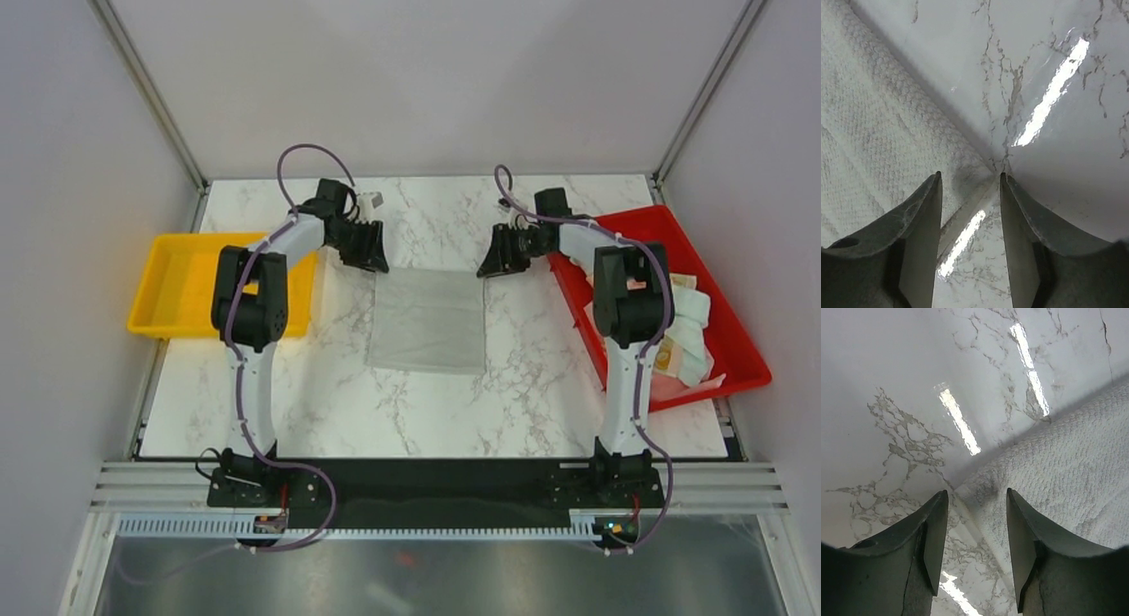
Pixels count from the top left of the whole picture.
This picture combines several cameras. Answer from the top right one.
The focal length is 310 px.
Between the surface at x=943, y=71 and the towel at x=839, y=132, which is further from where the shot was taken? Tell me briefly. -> the towel at x=839, y=132
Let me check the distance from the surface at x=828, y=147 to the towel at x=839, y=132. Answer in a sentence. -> That's roughly 27 mm.
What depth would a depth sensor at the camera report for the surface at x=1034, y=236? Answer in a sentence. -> It's 80 mm away.
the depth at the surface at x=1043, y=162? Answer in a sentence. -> It's roughly 138 mm from the lens.
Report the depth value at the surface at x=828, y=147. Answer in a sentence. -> I'd estimate 249 mm.
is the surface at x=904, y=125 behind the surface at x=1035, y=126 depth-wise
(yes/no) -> Yes.
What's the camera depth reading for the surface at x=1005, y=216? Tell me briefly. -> Roughly 141 mm.
